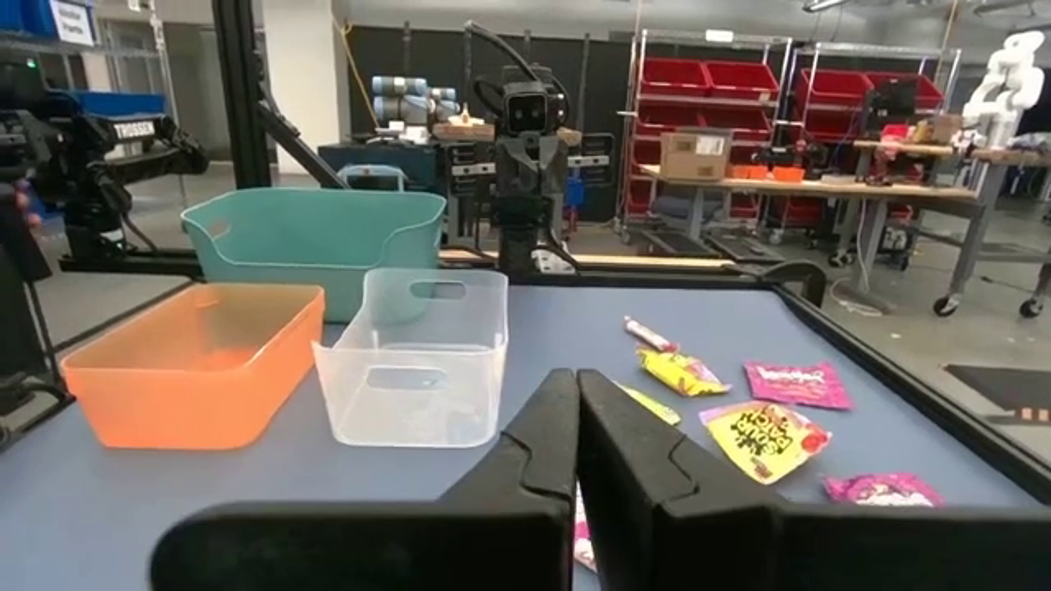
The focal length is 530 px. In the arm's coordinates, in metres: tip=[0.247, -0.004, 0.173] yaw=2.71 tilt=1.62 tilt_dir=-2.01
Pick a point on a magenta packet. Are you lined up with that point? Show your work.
Magenta packet: at (895, 490)
Going straight down, the gripper lands: below the picture
Gap right in the picture ≈ 0.242 m
Gap up in the picture ≈ 0.203 m
Picture right, in the arm's axes = (cos(yaw), sin(yaw)) = (cos(2.71), sin(2.71)) = (-0.908, 0.418)
Picture up, in the arm's axes = (-sin(yaw), cos(yaw)) = (-0.418, -0.908)
Move = gap right * picture right + gap up * picture up = 0.242 * (-0.908, 0.418) + 0.203 * (-0.418, -0.908) = (-0.305, -0.083) m
Goal = tip + move = (0.247, -0.004) + (-0.305, -0.083) = (-0.058, -0.087) m
Length of the move = sqrt((-0.305)^2 + (-0.083)^2) = 0.316 m
Lined up (within 0.02 m)? 0.316 >= 0.02, so no
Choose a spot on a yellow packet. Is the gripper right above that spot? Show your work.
Yellow packet: at (683, 375)
Going straight down, the gripper lands: below the picture
Gap right in the picture ≈ 0.131 m
Gap up in the picture ≈ 0.335 m
Picture right, in the arm's axes = (cos(yaw), sin(yaw)) = (cos(2.71), sin(2.71)) = (-0.908, 0.418)
Picture up, in the arm's axes = (-sin(yaw), cos(yaw)) = (-0.418, -0.908)
Move = gap right * picture right + gap up * picture up = 0.131 * (-0.908, 0.418) + 0.335 * (-0.418, -0.908) = (-0.259, -0.249) m
Goal = tip + move = (0.247, -0.004) + (-0.259, -0.249) = (-0.012, -0.253) m
Length of the move = sqrt((-0.259)^2 + (-0.249)^2) = 0.359 m
Lined up (within 0.02 m)? 0.359 >= 0.02, so no
